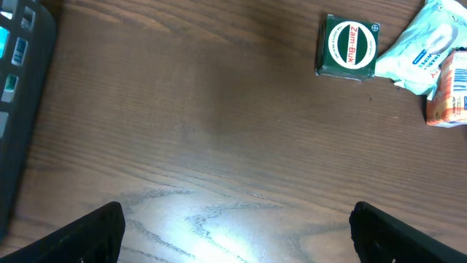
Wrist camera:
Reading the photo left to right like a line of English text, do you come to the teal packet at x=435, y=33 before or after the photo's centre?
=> after
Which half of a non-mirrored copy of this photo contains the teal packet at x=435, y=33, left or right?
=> right
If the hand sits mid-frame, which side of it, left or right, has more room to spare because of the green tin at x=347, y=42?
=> left
